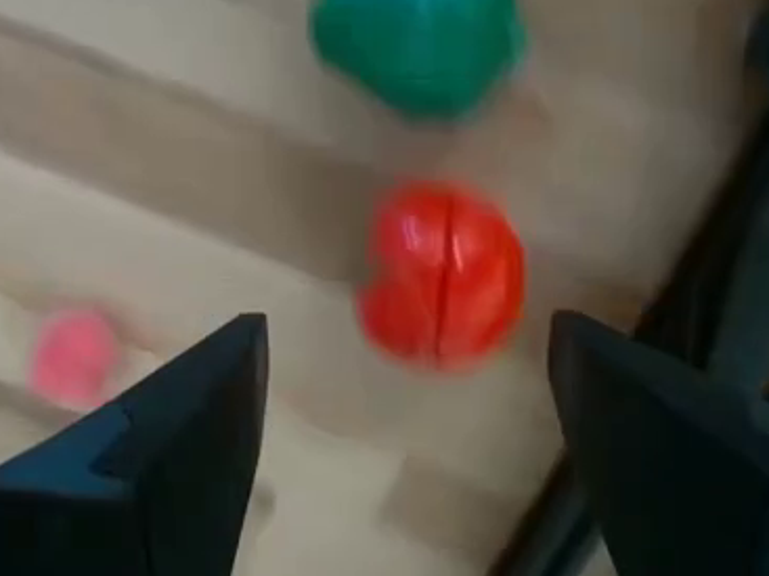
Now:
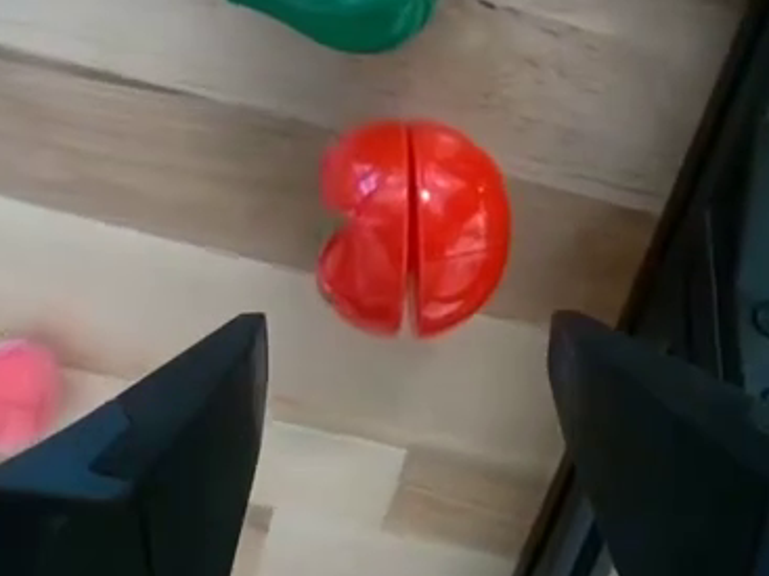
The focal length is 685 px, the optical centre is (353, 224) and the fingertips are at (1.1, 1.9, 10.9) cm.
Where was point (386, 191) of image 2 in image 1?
[426, 246]
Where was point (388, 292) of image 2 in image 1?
[416, 330]
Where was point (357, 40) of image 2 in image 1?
[423, 111]
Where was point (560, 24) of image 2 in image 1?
[590, 123]
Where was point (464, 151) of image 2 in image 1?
[495, 222]
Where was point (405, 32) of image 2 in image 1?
[461, 112]
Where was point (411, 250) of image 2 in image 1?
[440, 297]
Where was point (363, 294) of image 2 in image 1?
[395, 327]
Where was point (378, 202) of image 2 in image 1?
[418, 254]
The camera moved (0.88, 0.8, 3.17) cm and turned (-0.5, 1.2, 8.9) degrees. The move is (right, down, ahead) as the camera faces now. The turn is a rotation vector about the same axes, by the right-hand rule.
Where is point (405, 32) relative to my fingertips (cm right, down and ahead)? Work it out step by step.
Same point in image 1: (461, 112)
Lens distortion: small
With the camera's turn undone = (461, 112) rotated by (0.5, -1.2, -8.9) degrees = (428, 92)
Parallax in y = 92 - 32 = 60 px
Pixels from centre = 92 - 224 = -132 px
Depth = (focal length · move down - pixels from centre · move ahead) / parallax = (685 · 0.8 - (-132) · 3.17) / 60 = (548 - (-418.44)) / 60 = 966.44 / 60 = 16.1 cm
Right of the camera = (x - centre x) · depth / focal length = (405 - 353) · 16.1 / 685 = 1.2 cm
Down from the camera = (y - centre y) · depth / focal length = (32 - 224) · 16.1 / 685 = -4.5 cm
From the fingertips = (right, down, depth) - fingertips = (1.2, -4.5, 16.1) - (1.1, 1.9, 10.9) = (0.1, -6.4, 5.2) cm
If I closed now, would that point be between the fingertips? no
